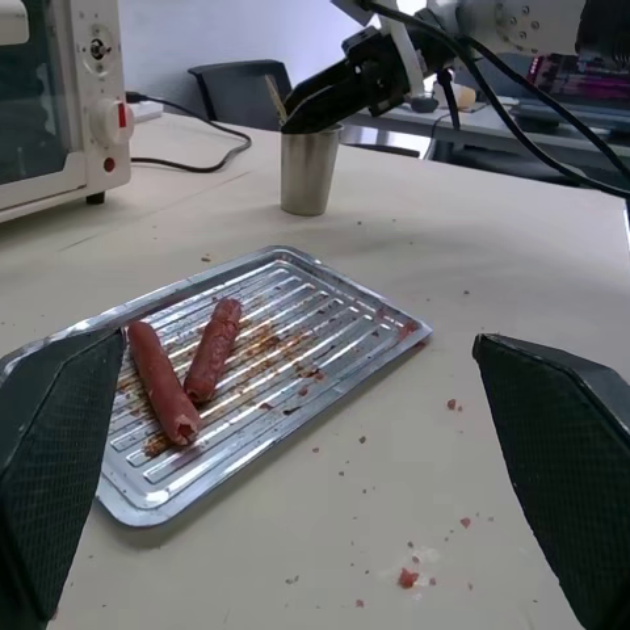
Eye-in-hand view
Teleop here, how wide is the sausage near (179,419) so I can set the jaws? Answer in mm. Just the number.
16
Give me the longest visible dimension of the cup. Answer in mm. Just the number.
80
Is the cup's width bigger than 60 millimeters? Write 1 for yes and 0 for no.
0
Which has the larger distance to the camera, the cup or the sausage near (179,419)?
cup
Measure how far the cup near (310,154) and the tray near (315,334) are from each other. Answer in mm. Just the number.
225
